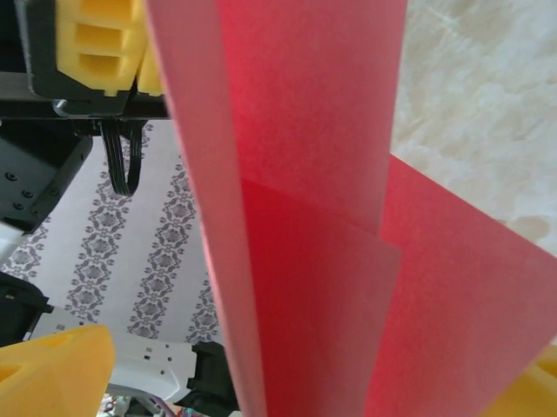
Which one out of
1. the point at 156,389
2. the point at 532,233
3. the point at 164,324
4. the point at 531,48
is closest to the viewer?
the point at 532,233

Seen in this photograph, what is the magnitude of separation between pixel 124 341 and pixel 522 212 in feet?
1.384

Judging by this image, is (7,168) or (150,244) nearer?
(7,168)

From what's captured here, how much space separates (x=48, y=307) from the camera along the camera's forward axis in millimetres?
367

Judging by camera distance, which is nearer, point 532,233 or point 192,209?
point 532,233

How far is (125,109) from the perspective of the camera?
0.108 metres

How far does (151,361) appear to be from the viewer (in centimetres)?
40.7

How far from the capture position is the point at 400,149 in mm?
398

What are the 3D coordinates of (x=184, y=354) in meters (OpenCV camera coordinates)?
(-0.122, 0.183, 0.437)

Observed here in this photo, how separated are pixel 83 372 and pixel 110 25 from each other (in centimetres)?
7.7

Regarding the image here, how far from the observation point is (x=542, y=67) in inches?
10.24

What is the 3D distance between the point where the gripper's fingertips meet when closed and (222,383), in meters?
0.405

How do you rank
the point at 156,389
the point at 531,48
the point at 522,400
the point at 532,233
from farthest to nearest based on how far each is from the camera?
the point at 156,389 → the point at 531,48 → the point at 532,233 → the point at 522,400

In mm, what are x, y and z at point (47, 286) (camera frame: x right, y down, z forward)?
(-441, 142, 646)

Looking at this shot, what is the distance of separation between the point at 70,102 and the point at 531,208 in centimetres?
27.7

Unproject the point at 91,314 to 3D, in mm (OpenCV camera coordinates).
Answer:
(-379, 207, 688)

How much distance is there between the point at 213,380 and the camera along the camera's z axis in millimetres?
440

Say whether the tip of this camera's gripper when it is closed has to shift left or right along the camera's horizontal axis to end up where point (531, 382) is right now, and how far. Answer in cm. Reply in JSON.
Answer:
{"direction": "right", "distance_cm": 4.7}

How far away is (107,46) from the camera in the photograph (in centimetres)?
7.2

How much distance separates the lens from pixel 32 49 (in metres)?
0.067

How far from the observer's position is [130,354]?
398mm

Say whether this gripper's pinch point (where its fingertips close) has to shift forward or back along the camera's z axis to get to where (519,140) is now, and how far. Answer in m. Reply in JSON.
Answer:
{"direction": "forward", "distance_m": 0.168}

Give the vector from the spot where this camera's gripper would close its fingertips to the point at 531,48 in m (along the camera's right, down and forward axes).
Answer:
(0.204, -0.168, 0.181)

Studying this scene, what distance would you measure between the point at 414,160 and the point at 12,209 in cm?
35.6

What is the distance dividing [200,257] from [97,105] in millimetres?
684
